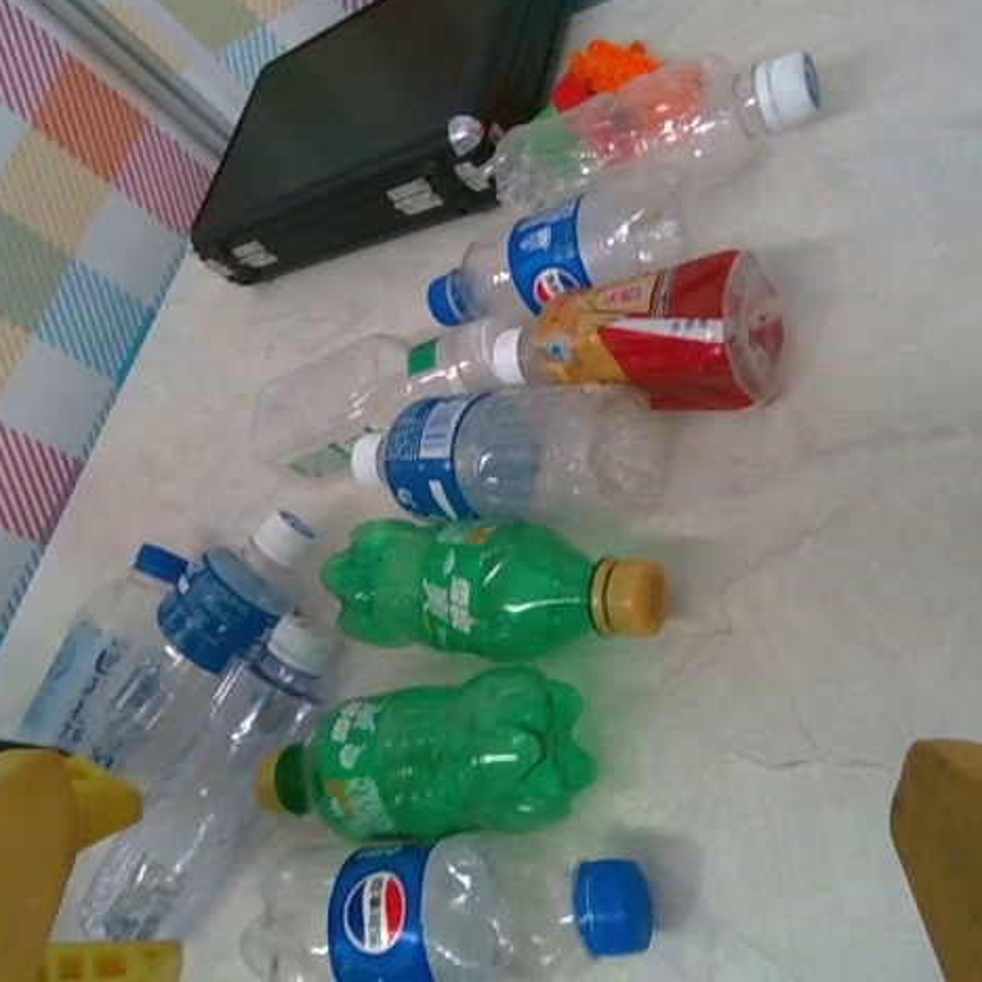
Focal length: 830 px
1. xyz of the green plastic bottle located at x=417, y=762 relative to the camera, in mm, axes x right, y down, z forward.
(-20, 108, 316)
